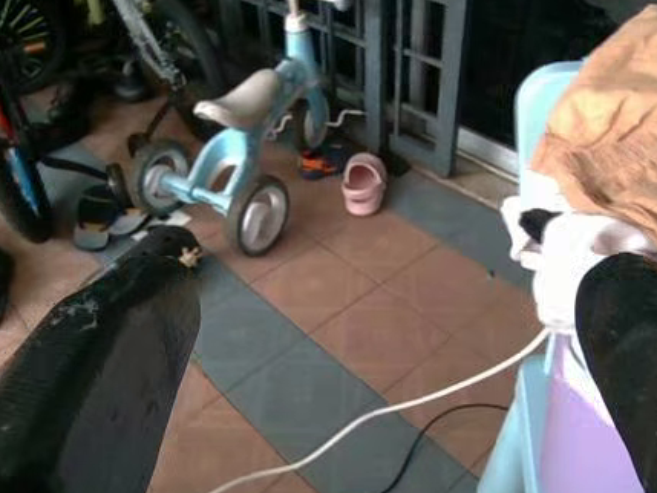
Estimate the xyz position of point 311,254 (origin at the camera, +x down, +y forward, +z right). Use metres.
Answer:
(0.018, 1.286, -0.033)

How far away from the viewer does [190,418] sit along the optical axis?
1.032 m

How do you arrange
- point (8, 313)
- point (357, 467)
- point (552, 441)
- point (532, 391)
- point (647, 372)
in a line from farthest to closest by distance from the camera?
point (8, 313) → point (357, 467) → point (532, 391) → point (552, 441) → point (647, 372)

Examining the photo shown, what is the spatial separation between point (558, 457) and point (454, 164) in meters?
0.937

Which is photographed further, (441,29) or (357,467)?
(441,29)

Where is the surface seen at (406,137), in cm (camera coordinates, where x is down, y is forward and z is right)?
(-25.6, 145.5, 18.4)

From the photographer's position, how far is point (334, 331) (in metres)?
1.139

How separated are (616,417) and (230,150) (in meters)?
1.269

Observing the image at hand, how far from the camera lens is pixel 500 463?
2.692ft

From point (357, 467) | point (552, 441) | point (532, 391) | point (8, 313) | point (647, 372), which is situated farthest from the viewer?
point (8, 313)

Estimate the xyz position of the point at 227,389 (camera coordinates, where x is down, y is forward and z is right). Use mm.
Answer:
(244, 1065, -171)

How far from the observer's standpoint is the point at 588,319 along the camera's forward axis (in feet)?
0.326

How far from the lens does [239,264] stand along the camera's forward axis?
127.8 cm

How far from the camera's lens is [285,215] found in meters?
1.309

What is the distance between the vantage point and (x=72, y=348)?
0.068 metres

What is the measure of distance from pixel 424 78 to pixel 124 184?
699 mm

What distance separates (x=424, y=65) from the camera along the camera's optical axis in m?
1.347

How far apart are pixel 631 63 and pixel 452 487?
26.63 inches

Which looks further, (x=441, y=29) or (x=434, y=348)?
(x=441, y=29)

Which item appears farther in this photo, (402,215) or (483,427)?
(402,215)

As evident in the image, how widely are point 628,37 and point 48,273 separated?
1.154 meters

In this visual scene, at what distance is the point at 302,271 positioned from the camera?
125.4 centimetres

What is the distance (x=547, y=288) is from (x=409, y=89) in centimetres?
113.5
